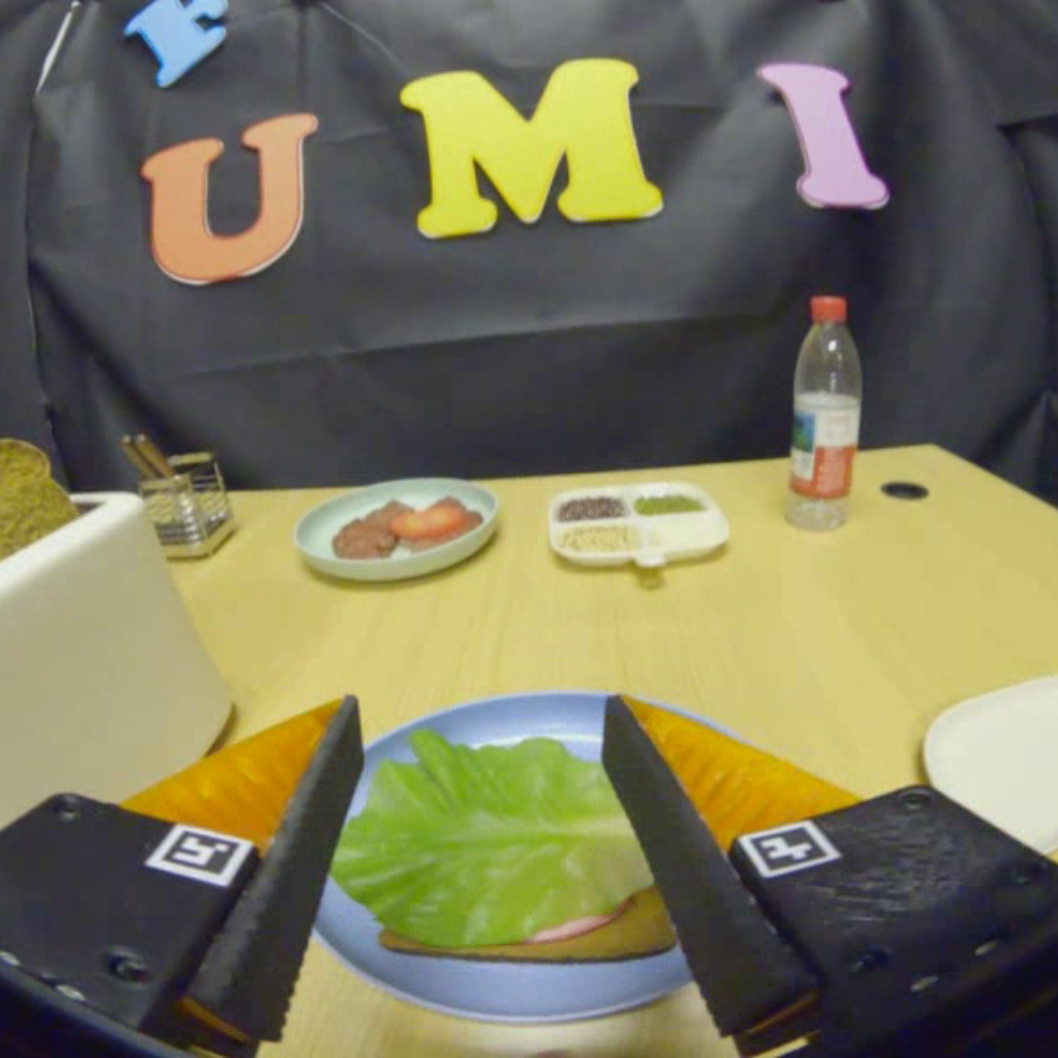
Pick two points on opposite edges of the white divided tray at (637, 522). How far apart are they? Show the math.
Actual size ≈ 17.1 cm
Edges: (547, 531), (726, 520)
Size in pixels = √((726 − 547)² + (531 − 520)²) = 179 px
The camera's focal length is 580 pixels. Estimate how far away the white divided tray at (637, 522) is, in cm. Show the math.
Depth = focal length × actual size / size in pixels = 580 × 17.1 / 179 = 55.4 cm
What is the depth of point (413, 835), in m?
0.194
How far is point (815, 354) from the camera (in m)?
0.452
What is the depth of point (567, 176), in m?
0.737
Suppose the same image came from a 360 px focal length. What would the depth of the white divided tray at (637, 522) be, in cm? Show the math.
Depth = focal length × actual size / size in pixels = 360 × 17.1 / 179 = 34.4 cm
